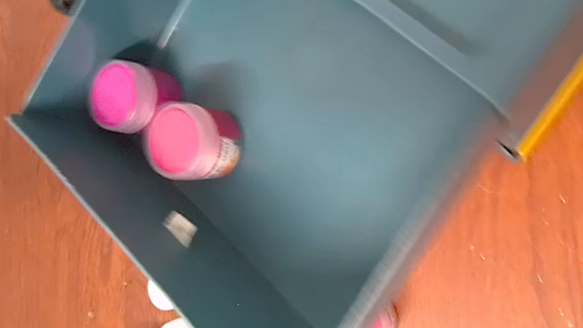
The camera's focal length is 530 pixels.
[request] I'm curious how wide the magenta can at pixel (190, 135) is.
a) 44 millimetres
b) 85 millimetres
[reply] a
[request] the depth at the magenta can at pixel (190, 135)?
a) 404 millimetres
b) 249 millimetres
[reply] b
